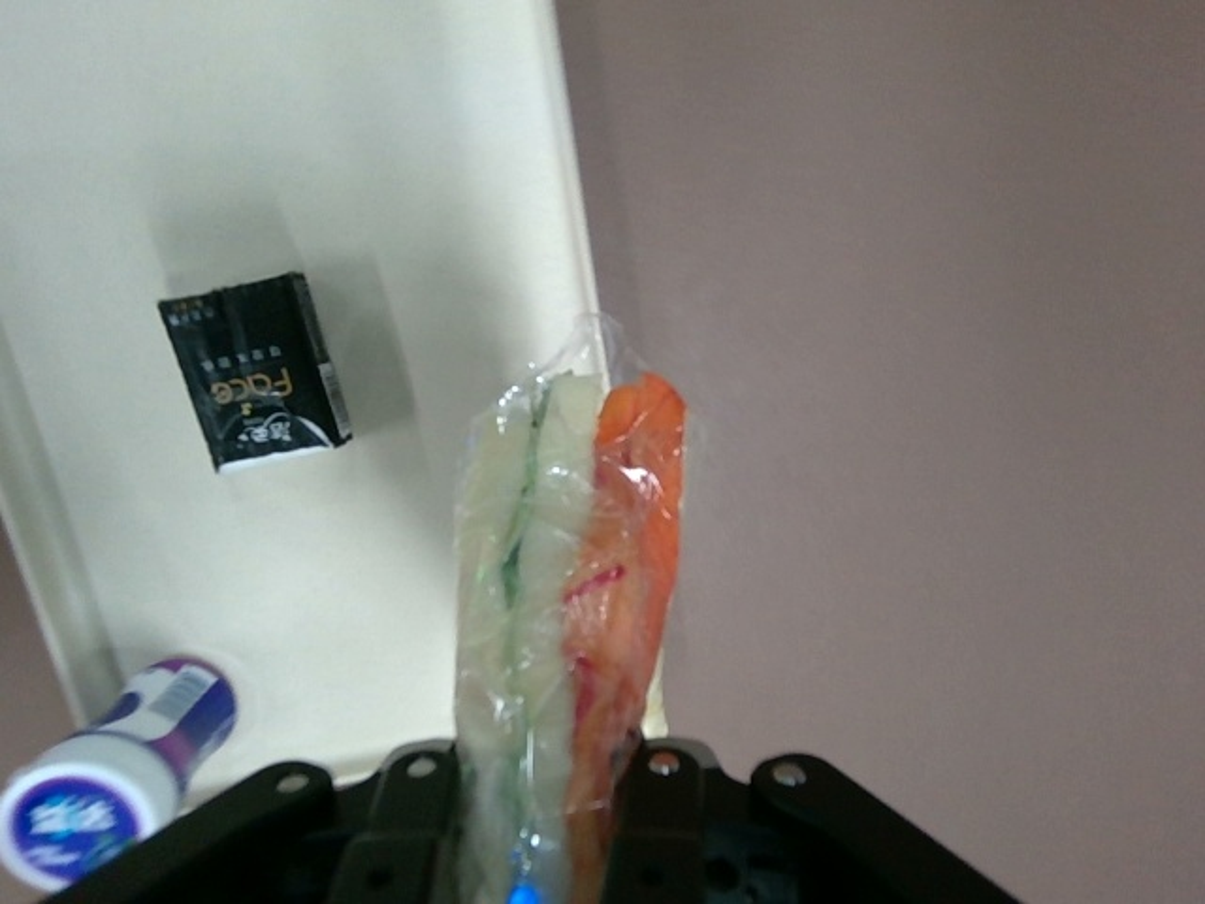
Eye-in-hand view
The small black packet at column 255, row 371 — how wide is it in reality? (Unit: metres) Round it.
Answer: 0.06 m
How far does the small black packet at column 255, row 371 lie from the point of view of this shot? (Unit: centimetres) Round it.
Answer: 29 cm
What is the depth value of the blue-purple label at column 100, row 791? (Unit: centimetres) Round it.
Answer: 26 cm
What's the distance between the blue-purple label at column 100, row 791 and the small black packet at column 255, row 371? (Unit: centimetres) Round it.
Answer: 16 cm
